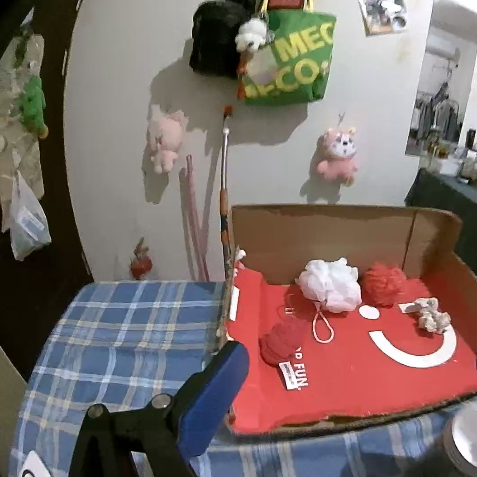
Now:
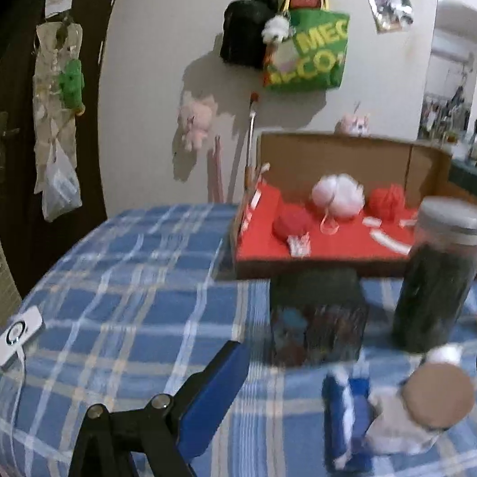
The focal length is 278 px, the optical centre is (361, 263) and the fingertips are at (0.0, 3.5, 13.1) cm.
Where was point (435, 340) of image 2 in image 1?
out of view
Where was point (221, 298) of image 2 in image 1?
[226, 466]
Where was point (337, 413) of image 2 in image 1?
out of view
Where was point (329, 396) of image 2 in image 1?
out of view
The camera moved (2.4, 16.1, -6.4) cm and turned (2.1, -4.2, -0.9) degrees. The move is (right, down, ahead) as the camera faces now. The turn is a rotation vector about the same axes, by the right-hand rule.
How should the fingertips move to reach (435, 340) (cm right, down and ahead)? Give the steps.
In image 1: out of view, so can't triangulate
Depth: about 22.9 cm
Right of the camera: about 6.4 cm
Down from the camera: about 6.6 cm
Offset = (right, down, depth) - fingertips = (6.4, 6.6, 22.9) - (0.0, 3.5, 13.1) = (6.4, 3.1, 9.8) cm
If I closed now, would that point be between the fingertips? no
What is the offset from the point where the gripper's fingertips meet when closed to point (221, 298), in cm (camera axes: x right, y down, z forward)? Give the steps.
In image 1: (226, 466)
Lens distortion: too large to triangulate
Depth: about 25.6 cm
Right of the camera: about -14.3 cm
Down from the camera: about 3.5 cm
Offset = (right, down, depth) - fingertips = (-14.3, 3.5, 25.6) - (0.0, 3.5, 13.1) = (-14.3, 0.0, 12.5) cm
If I closed now, would that point be between the fingertips? no
